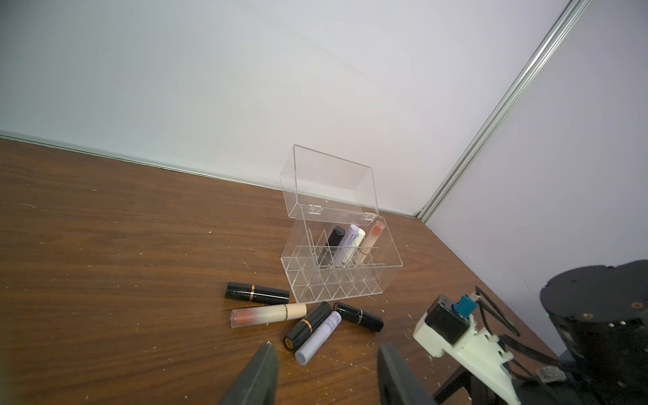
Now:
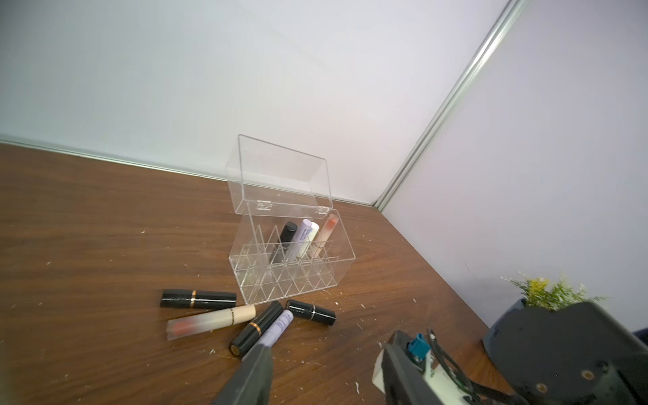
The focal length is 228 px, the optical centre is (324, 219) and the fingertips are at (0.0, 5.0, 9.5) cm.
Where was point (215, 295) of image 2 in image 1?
[270, 291]
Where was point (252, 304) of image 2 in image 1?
[303, 303]
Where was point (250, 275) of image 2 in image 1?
[300, 276]
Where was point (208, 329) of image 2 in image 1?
[265, 322]
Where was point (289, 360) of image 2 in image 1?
[338, 361]
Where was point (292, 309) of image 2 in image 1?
[340, 311]
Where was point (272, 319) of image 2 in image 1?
[322, 318]
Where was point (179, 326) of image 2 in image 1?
[241, 316]
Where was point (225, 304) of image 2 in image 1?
[280, 300]
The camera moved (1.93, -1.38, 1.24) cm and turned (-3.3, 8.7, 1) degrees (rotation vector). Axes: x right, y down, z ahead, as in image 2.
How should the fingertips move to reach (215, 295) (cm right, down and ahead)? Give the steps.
In image 1: (270, 291)
Lens distortion: small
With the camera's turn undone = (270, 291) rotated by (3.3, -8.7, -1) degrees = (234, 281)
Parallax in x = 234 - 215 = 19 px
Pixels from centre = 234 - 324 = -90 px
Depth = (focal length * move right - pixels from centre * move ahead) / parallax = (228 * 1.93 - (-90) * 1.24) / 19 = (440.04 - (-111.6)) / 19 = 551.64 / 19 = 29.0 cm
Right of the camera: about -14.0 cm
Down from the camera: about 9.0 cm
From the fingertips = (right, down, depth) - fingertips = (-14.0, 9.0, 29.0) - (0.0, 5.0, 9.5) = (-14.0, 4.0, 19.5) cm
If I closed now, would that point be between the fingertips? no
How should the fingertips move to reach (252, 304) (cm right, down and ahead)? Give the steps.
In image 1: (303, 303)
Lens distortion: small
With the camera's turn undone = (303, 303) rotated by (3.3, -8.7, -1) degrees = (269, 291)
Parallax in x = 269 - 252 = 17 px
Pixels from centre = 269 - 324 = -55 px
Depth = (focal length * move right - pixels from centre * move ahead) / parallax = (228 * 1.93 - (-55) * 1.24) / 17 = (440.04 - (-68.2)) / 17 = 508.24 / 17 = 29.9 cm
Right of the camera: about -9.4 cm
Down from the camera: about 10.3 cm
From the fingertips = (right, down, depth) - fingertips = (-9.4, 10.3, 29.9) - (0.0, 5.0, 9.5) = (-9.4, 5.3, 20.4) cm
If I closed now, would that point be between the fingertips? no
